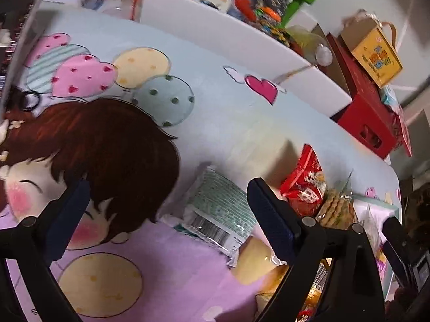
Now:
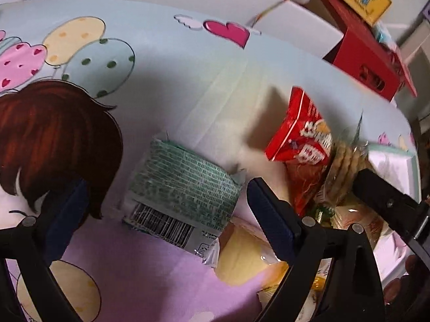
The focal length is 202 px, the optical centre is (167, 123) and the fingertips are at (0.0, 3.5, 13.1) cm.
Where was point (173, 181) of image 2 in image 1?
[219, 200]
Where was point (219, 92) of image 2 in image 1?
[251, 139]
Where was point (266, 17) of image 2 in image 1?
[292, 78]
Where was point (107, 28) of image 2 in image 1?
[171, 66]
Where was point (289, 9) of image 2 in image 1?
[312, 74]
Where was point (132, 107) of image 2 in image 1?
[189, 140]
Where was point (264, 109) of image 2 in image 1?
[280, 157]
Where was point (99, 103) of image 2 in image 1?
[164, 132]
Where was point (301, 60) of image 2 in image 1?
[314, 120]
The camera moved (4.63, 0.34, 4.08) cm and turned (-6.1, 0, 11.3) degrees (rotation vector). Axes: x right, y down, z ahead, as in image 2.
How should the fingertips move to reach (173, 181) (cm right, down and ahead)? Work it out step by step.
Same point in image 1: (219, 200)
Lens distortion: too large to triangulate
Depth by eye ≈ 10.6 cm
Right of the camera = (x − centre x) × depth / focal length = (173 − 167) × 10.6 / 202 = 0.3 cm
Down from the camera = (y − centre y) × depth / focal length = (181 − 123) × 10.6 / 202 = 3.0 cm
Offset = (right, down, depth) − fingertips = (0.3, 3.0, 10.6) − (0.0, 3.5, 13.1) = (0.3, -0.5, -2.5) cm
Between the fingers? maybe
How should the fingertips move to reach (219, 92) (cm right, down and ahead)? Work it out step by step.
Same point in image 1: (251, 139)
Lens distortion: too large to triangulate
Depth by eye ≈ 16.1 cm
Right of the camera ≈ 4.3 cm
Down from the camera ≈ -2.6 cm
Offset = (right, down, depth) − fingertips = (4.3, -2.6, 16.1) − (0.0, 3.5, 13.1) = (4.3, -6.1, 3.0) cm
Between the fingers? no
